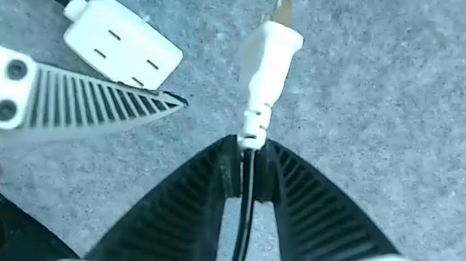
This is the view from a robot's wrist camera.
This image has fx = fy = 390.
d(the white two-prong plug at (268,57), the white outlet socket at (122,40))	9.6 centimetres
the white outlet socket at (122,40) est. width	3.3 centimetres
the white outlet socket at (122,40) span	5.8 centimetres
